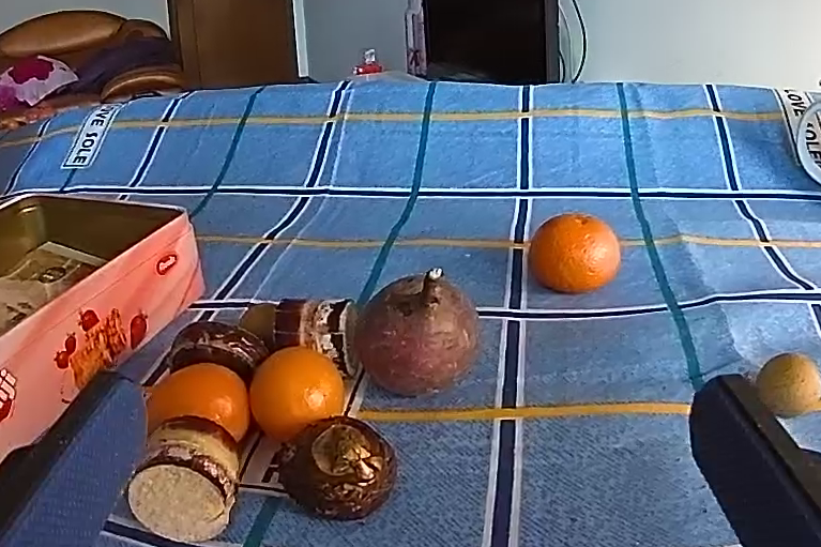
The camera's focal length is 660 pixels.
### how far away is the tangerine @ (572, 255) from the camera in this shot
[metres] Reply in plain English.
The tangerine @ (572, 255) has a depth from the camera of 0.320 m.

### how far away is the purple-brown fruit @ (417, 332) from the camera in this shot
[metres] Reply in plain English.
The purple-brown fruit @ (417, 332) has a depth from the camera of 0.241 m.

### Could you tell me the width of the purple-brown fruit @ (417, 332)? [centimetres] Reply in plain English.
Width-wise, the purple-brown fruit @ (417, 332) comes in at 4.9 cm.

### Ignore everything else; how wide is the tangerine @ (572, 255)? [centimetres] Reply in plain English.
To fit around the tangerine @ (572, 255), the fingers should spread 4.7 cm.

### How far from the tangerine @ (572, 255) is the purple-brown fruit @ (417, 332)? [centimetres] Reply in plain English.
A string stretched from the purple-brown fruit @ (417, 332) to the tangerine @ (572, 255) would measure 11.2 cm.

